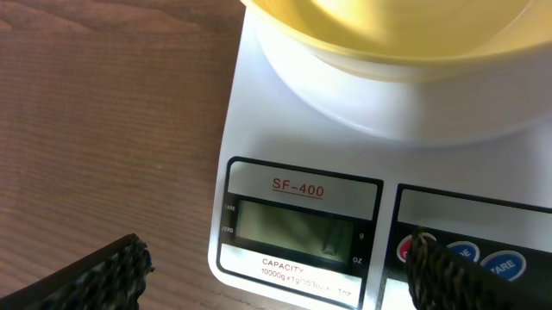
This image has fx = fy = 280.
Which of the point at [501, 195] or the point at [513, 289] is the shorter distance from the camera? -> The point at [513, 289]
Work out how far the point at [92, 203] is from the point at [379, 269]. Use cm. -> 16.9 cm
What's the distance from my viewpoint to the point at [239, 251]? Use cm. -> 13.0 cm
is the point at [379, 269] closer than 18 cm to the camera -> Yes
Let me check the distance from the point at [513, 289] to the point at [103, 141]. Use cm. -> 20.3 cm
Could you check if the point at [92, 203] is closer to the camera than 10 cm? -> No
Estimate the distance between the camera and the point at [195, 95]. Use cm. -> 16.1 cm
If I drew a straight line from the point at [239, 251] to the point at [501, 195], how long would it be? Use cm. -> 10.8 cm
